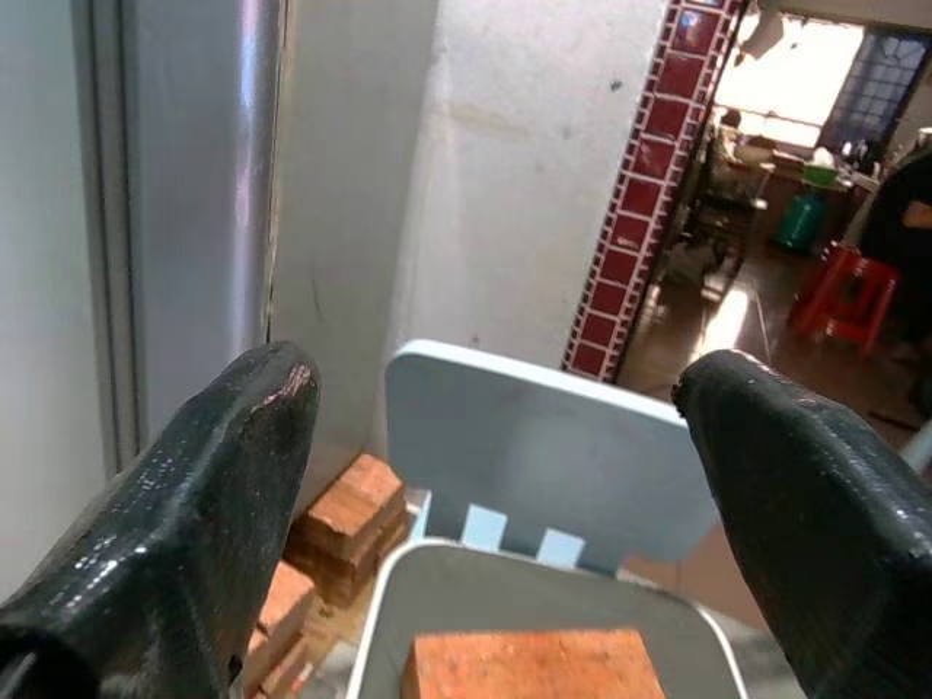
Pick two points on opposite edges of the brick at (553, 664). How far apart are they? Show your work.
True size: about 20.7 cm
Edges: (409, 664), (651, 664)
Size in the image = 651 - 409 = 242 px
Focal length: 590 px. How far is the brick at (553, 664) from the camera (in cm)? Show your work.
Depth = focal length * true size / size in the image = 590 * 20.7 / 242 = 50.5 cm
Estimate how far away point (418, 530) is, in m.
0.836
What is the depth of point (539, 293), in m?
0.909
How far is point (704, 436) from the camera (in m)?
0.097
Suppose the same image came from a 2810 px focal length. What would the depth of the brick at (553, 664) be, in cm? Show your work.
Depth = focal length * true size / size in the image = 2810 * 20.7 / 242 = 240.4 cm
